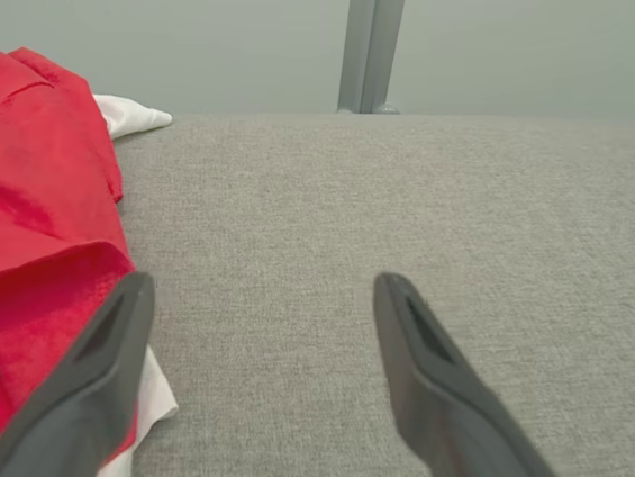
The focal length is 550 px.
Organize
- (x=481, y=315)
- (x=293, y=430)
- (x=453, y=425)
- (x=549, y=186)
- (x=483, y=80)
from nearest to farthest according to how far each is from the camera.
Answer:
1. (x=453, y=425)
2. (x=293, y=430)
3. (x=481, y=315)
4. (x=549, y=186)
5. (x=483, y=80)

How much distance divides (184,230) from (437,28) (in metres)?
0.579

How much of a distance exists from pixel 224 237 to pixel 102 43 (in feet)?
1.642

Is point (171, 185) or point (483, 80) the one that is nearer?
point (171, 185)

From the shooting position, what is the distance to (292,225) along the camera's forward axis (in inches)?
11.32

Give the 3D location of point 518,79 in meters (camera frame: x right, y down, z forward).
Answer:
(0.272, -0.217, 0.800)

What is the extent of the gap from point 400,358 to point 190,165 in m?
0.271

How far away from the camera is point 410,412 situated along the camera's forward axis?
8.4cm

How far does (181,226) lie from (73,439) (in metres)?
0.216

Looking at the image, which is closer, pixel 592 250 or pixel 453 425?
pixel 453 425

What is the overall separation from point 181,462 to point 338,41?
2.075ft

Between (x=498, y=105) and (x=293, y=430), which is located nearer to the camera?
(x=293, y=430)

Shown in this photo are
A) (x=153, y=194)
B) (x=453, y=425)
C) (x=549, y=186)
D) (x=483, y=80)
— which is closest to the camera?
(x=453, y=425)

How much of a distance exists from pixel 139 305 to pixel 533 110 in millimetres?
831

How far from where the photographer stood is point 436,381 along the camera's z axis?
80mm

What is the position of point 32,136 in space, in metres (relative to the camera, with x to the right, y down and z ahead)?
(-0.132, -0.048, 0.242)

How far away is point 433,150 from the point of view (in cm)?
38.2

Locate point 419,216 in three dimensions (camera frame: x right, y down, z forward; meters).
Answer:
(0.054, -0.012, 0.306)

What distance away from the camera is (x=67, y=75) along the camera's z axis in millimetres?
324

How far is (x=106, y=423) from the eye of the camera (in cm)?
7.7

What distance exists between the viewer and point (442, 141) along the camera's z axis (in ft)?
1.311

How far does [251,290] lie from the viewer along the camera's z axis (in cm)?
24.4

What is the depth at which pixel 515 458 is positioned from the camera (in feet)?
0.228
